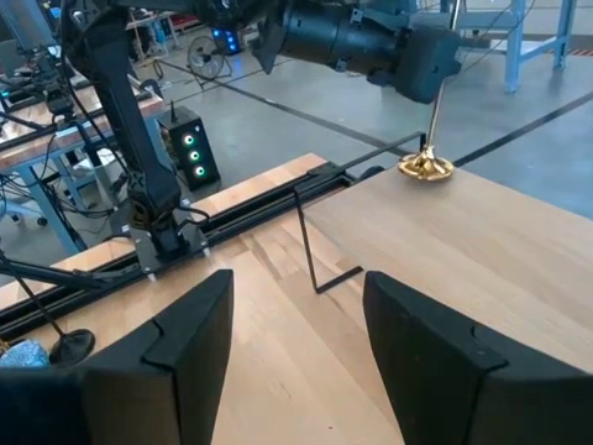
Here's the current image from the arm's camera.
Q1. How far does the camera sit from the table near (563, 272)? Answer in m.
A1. In camera coordinates, the table near (563, 272) has a depth of 0.355 meters.

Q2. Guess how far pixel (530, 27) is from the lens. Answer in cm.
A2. The camera is separated from pixel (530, 27) by 384.7 centimeters.

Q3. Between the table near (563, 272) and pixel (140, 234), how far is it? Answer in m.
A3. The table near (563, 272) lies at a distance from pixel (140, 234) of about 0.677 meters.

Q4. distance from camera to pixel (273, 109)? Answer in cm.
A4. Looking through the camera, pixel (273, 109) is about 392.2 centimeters away.

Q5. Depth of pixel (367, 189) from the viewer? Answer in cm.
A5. Pixel (367, 189) sits 52.6 centimeters from the camera.

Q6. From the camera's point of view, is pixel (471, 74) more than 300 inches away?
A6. no

